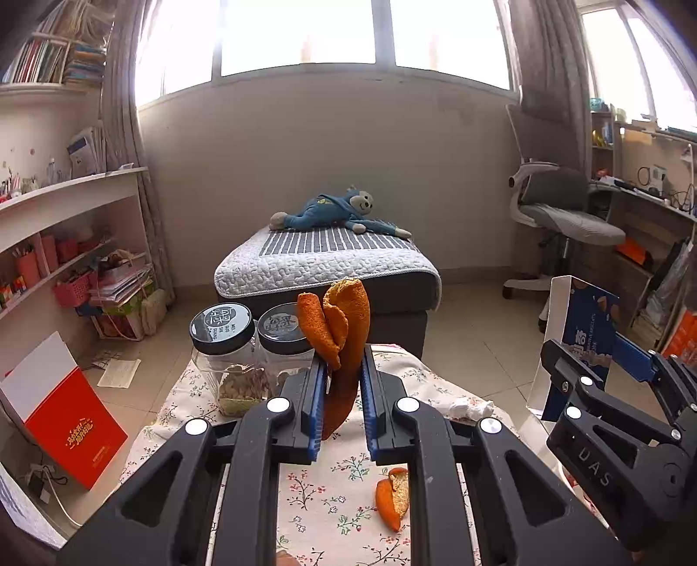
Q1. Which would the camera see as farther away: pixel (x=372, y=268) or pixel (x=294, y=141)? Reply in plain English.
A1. Comparing how far pixel (x=372, y=268) and pixel (x=294, y=141) are from the camera, the farther is pixel (x=294, y=141).

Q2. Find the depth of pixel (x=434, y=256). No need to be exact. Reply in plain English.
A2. The distance between the lens and pixel (x=434, y=256) is 1.31 m.

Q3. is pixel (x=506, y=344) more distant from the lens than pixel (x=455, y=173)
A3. Nope

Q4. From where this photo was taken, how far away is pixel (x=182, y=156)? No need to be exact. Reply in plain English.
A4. From the lens, pixel (x=182, y=156) is about 0.98 m away.

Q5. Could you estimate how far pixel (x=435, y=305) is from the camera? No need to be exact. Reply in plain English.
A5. In camera coordinates, pixel (x=435, y=305) has a depth of 0.67 m.

